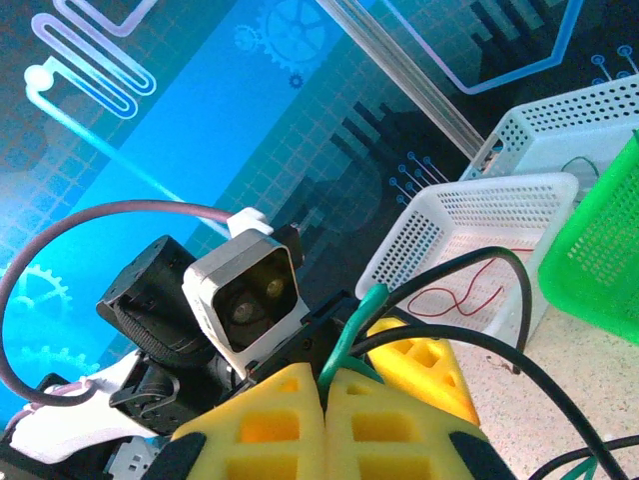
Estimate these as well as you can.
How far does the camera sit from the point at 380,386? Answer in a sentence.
The point at 380,386 sits about 0.080 metres away.

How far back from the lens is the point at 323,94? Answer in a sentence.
The camera is 0.802 metres from the point at 323,94.

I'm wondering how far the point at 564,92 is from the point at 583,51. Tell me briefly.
Close to 0.088 metres.

